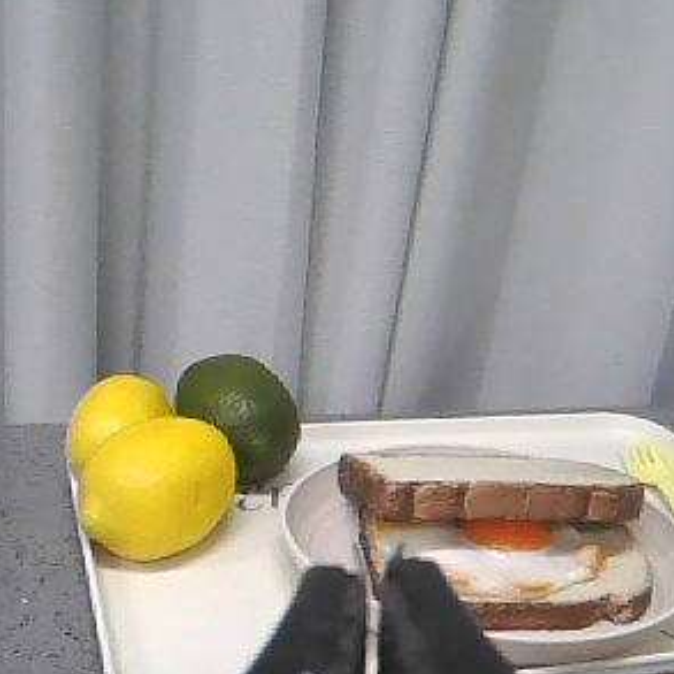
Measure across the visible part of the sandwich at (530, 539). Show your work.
Actual size ~ 13.8 cm
Opposite edges: (360, 539), (636, 539)
Size in the image = 636 - 360 = 276 px
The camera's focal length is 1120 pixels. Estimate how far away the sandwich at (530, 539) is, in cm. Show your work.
Depth = focal length * actual size / size in the image = 1120 * 13.8 / 276 = 56.0 cm
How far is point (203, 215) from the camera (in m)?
0.68
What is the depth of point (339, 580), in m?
0.12
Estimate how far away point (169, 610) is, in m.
0.50
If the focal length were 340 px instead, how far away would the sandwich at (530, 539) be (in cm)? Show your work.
Depth = focal length * actual size / size in the image = 340 * 13.8 / 276 = 17.0 cm
